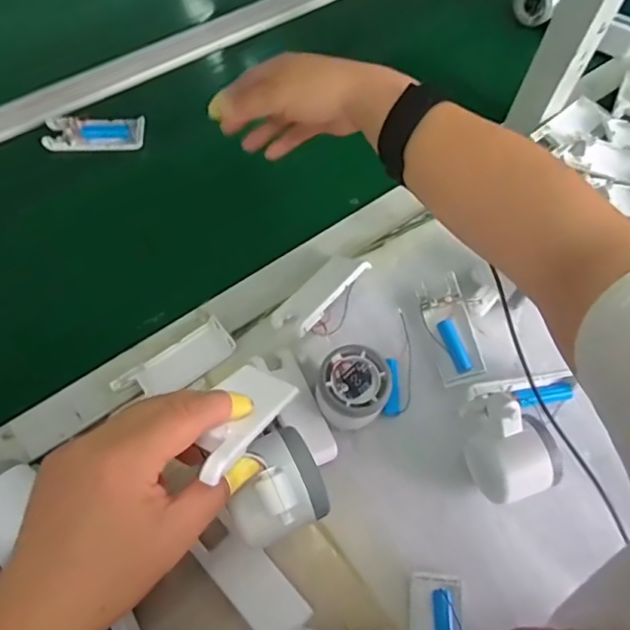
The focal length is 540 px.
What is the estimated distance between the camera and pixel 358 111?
1.296 ft

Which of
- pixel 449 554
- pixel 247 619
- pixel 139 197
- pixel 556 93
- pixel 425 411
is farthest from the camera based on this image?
pixel 139 197

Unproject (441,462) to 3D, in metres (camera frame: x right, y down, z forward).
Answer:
(0.105, 0.123, 0.447)

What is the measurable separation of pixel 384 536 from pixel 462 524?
0.207 feet

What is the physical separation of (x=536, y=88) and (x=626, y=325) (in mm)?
384

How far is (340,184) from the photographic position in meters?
0.668

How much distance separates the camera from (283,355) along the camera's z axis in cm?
46.6

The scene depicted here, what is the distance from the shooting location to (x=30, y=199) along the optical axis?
0.574 meters

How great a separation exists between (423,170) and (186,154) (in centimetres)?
36.4

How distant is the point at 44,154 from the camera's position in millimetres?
575

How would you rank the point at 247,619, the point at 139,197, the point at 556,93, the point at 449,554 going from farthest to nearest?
1. the point at 139,197
2. the point at 556,93
3. the point at 449,554
4. the point at 247,619

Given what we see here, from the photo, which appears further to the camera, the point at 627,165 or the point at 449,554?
the point at 627,165

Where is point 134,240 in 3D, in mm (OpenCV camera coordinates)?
(-216, -89, 642)

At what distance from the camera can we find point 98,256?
622 millimetres

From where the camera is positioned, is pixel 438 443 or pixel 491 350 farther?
pixel 491 350

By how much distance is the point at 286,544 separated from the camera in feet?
1.337

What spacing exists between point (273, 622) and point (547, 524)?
227 mm

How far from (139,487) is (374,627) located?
25.0 cm

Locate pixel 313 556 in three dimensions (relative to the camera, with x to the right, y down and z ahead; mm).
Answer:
(-1, 183, 406)

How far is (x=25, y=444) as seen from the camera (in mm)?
434

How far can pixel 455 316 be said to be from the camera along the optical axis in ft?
1.606

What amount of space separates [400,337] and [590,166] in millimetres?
300

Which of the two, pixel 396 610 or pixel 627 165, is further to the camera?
pixel 627 165
